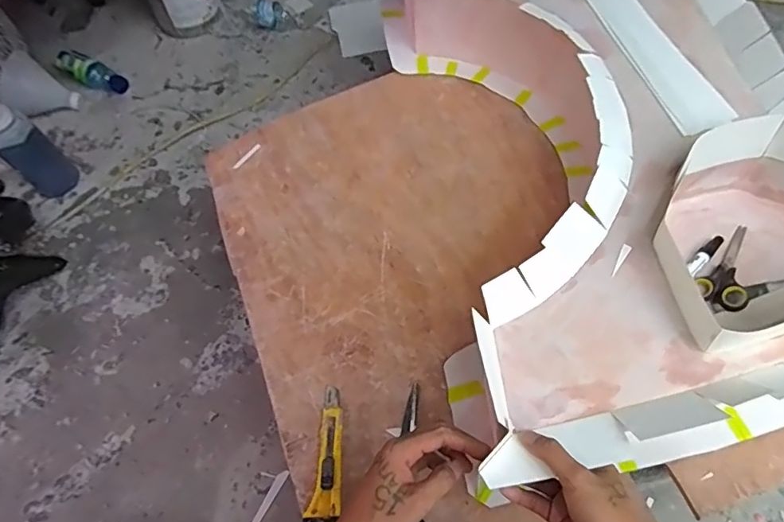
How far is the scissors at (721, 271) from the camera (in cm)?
62.5
